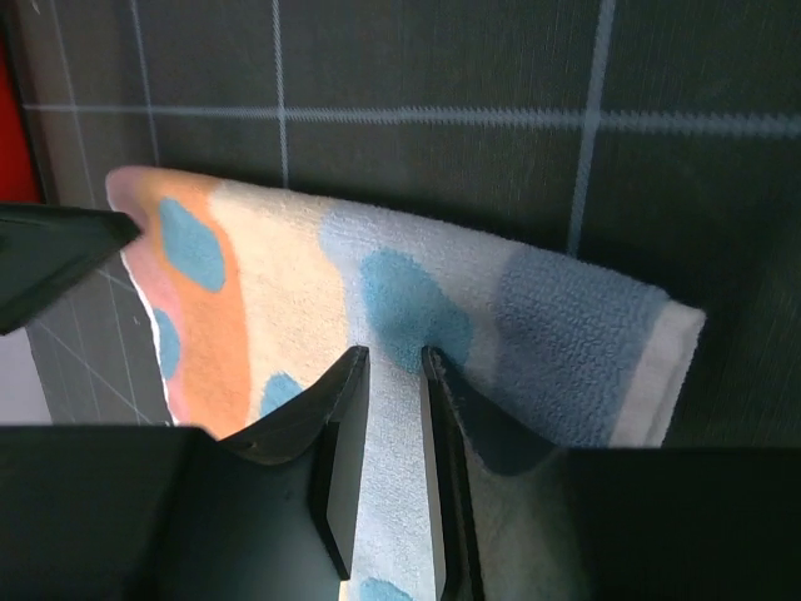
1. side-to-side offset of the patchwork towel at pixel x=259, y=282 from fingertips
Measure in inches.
2.1in left
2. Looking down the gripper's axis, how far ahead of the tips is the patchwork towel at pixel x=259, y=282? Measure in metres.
0.044m
